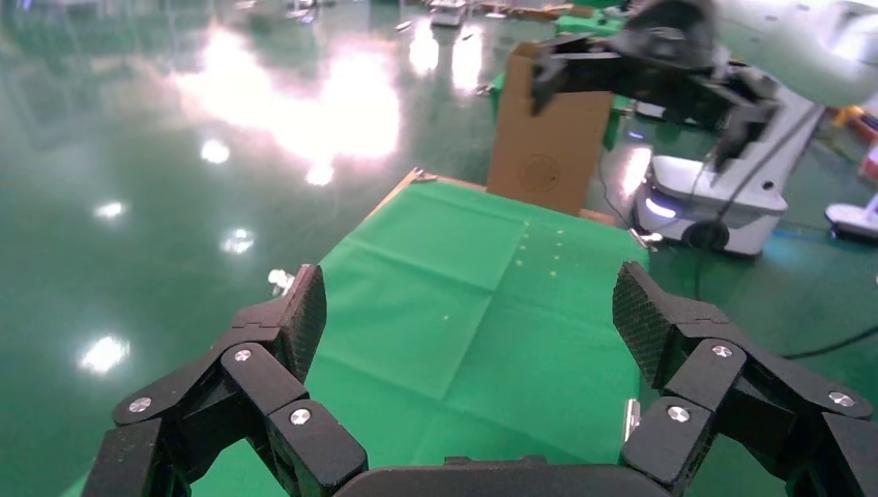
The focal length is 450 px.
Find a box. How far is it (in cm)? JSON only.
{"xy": [547, 144], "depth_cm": 172.3}
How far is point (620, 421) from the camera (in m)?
0.649
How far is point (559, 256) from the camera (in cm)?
95.9
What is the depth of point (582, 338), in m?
0.774
